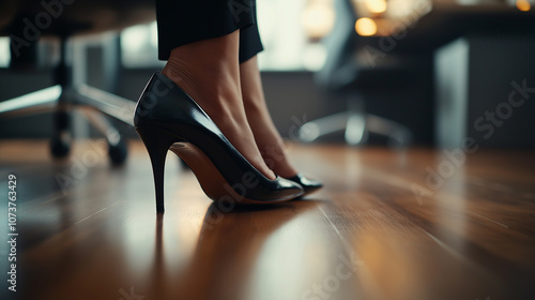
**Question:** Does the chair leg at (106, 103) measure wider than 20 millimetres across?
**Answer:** yep

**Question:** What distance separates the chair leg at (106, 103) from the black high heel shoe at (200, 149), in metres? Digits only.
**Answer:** 0.897

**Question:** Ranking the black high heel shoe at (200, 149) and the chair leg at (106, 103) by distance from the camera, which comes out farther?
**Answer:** chair leg

